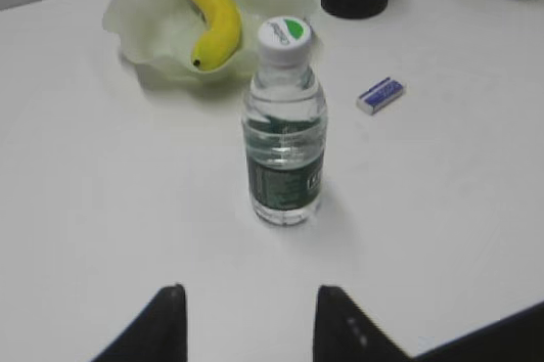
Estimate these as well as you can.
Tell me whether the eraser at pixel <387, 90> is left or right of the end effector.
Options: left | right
right
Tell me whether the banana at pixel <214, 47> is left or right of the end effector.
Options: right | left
left
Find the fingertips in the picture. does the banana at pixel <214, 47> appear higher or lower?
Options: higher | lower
higher
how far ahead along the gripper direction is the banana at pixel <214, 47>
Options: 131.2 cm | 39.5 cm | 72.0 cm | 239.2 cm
39.5 cm
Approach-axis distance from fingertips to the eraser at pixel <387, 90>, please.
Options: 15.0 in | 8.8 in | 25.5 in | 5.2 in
15.0 in
